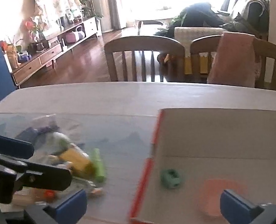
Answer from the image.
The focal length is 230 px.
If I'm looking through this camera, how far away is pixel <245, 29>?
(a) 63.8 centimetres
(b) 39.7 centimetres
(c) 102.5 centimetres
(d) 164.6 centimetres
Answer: (d)
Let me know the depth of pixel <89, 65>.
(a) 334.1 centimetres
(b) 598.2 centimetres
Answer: (a)
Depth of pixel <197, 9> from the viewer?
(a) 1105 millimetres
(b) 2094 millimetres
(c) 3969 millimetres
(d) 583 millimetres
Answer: (b)
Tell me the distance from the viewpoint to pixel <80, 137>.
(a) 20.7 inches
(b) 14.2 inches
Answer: (a)
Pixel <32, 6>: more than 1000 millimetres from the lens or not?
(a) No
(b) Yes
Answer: (b)
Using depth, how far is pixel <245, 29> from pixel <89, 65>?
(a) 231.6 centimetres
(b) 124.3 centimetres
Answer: (a)
